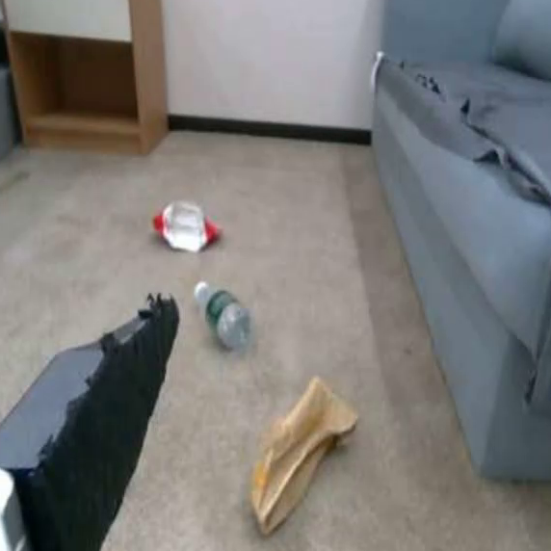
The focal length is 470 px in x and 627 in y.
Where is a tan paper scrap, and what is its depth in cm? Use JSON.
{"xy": [297, 451], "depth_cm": 61.0}
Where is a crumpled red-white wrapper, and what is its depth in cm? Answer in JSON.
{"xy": [184, 226], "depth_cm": 110.6}
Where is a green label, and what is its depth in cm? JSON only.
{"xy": [224, 315], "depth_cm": 80.2}
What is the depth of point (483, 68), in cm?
139.7
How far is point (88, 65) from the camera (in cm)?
172.6
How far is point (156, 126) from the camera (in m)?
1.730
